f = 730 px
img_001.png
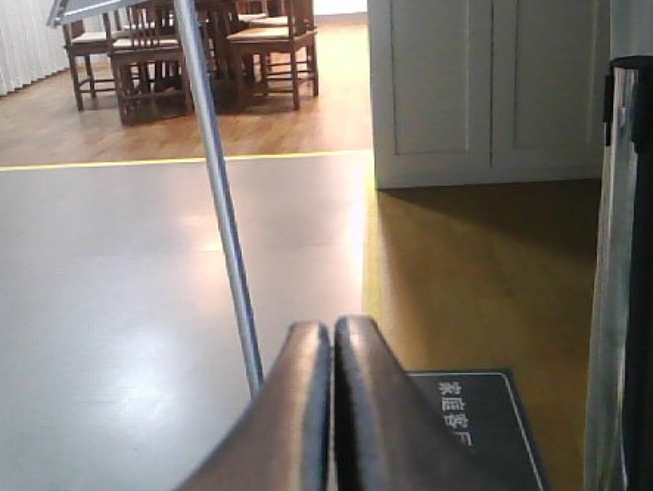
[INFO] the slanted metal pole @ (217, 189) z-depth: 1.00 metres.
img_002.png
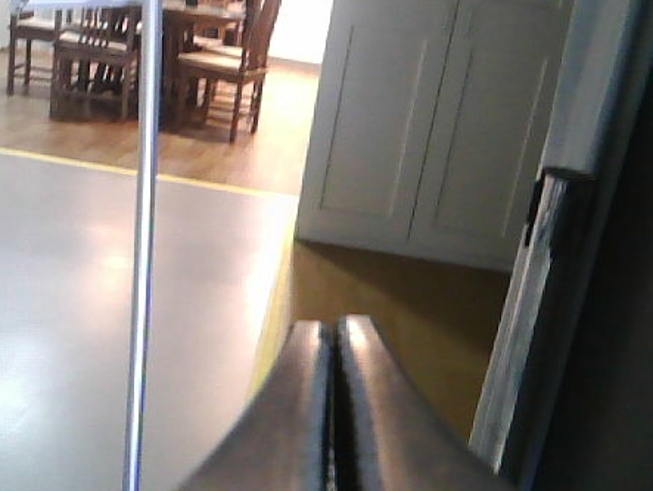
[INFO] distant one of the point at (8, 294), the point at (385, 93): The point at (385, 93).
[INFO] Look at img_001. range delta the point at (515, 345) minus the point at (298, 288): -0.36 metres.
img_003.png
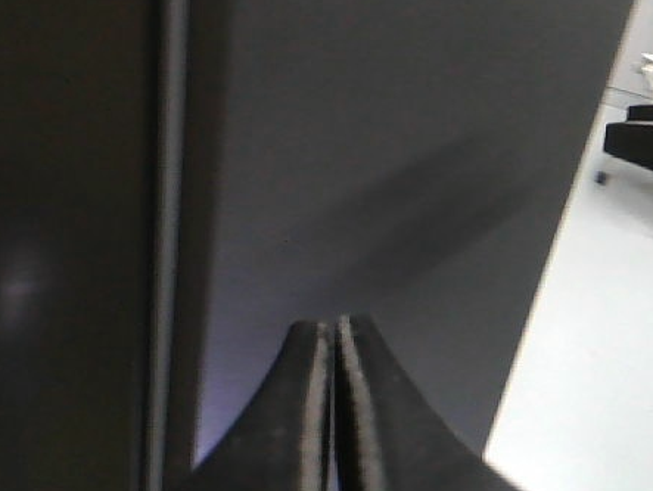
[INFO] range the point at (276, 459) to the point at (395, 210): 0.52 metres.
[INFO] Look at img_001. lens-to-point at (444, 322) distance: 2.03 metres.
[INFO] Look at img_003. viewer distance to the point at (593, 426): 1.90 metres.
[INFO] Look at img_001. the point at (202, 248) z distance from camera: 2.59 metres.
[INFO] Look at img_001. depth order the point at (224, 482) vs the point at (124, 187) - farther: The point at (124, 187).
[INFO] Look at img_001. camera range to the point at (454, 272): 2.30 metres.
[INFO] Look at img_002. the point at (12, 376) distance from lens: 1.81 metres.
